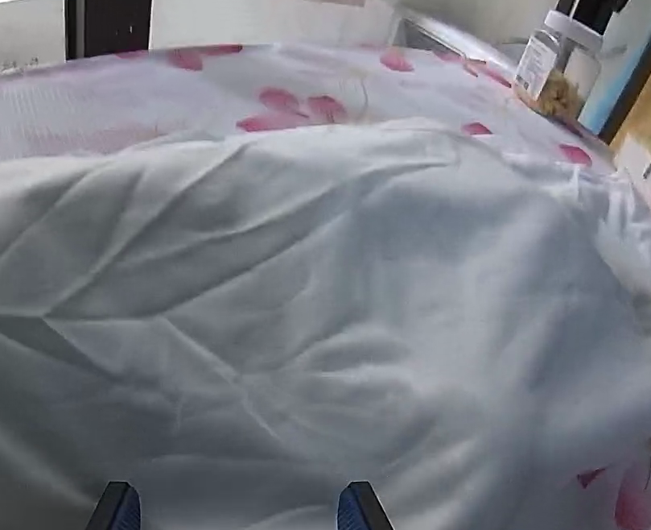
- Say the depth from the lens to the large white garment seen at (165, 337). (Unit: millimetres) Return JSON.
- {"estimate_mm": 125}
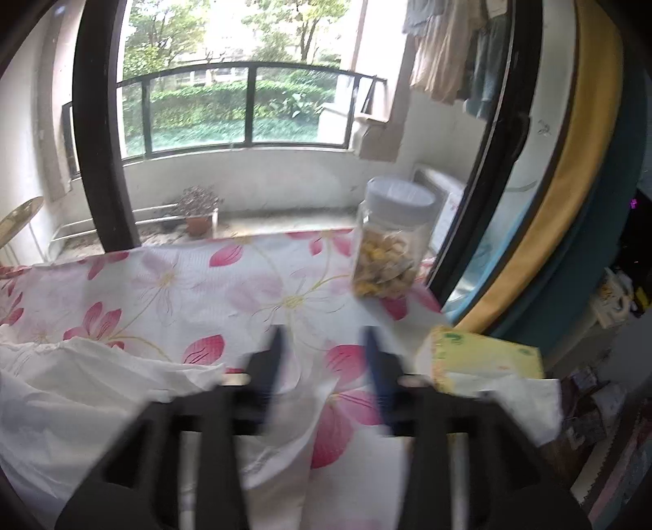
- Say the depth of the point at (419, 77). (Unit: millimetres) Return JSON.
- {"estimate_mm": 852}
